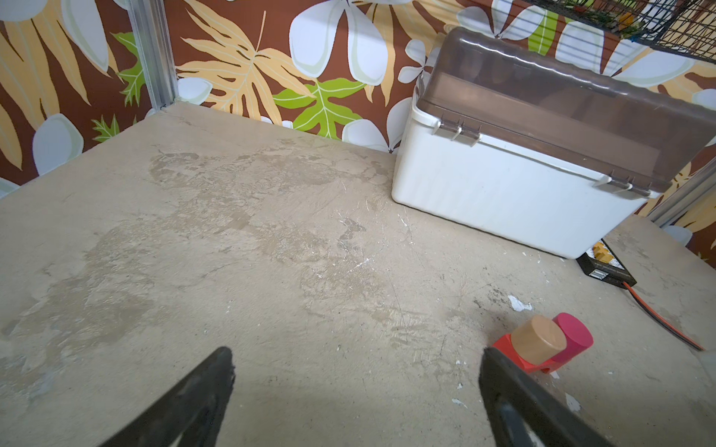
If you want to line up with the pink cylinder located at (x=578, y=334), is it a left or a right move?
right
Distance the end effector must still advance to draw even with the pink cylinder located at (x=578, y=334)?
8.8 cm
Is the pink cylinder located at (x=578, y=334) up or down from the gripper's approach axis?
down
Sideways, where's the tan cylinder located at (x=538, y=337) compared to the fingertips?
right 15.1 cm
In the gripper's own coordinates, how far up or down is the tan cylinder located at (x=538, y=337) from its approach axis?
down 8.5 cm
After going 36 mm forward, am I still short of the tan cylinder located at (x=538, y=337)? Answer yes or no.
yes
